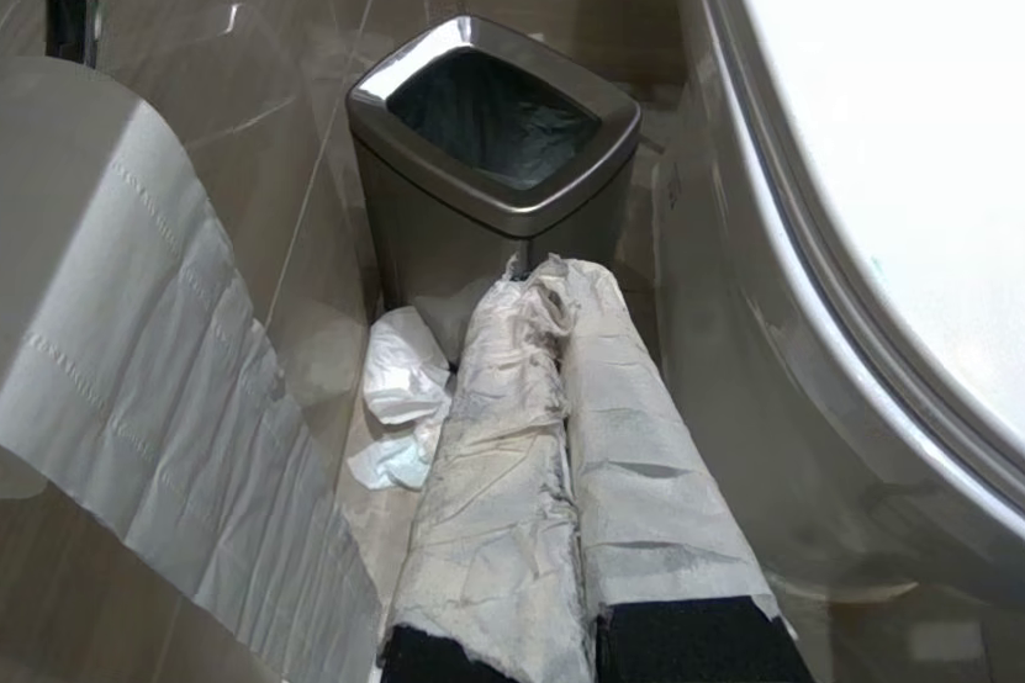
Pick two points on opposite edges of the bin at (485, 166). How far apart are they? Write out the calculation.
Real size ≈ 26.3 cm
Edges: (374, 238), (613, 85)
Size in the image = √((613 - 374)² + (238 - 85)²) = 284 px
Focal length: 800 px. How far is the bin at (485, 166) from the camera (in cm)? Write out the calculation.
Distance from the camera = focal length · real size / size in the image = 800 · 26.3 / 284 = 74.1 cm
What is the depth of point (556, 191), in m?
0.623
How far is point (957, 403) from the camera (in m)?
0.344
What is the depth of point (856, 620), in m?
0.688
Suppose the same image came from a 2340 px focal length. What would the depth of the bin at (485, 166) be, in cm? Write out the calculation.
Distance from the camera = focal length · real size / size in the image = 2340 · 26.3 / 284 = 216.7 cm
